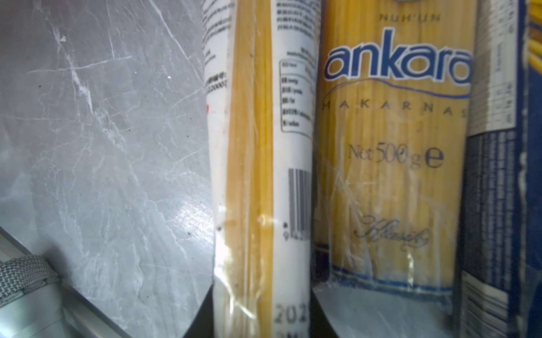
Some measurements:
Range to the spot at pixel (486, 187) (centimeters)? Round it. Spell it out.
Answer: nine centimetres
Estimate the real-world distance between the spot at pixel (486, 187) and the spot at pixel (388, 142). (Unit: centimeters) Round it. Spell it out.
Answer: five centimetres
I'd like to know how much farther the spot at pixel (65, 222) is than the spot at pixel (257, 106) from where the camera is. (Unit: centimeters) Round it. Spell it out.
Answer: eleven centimetres
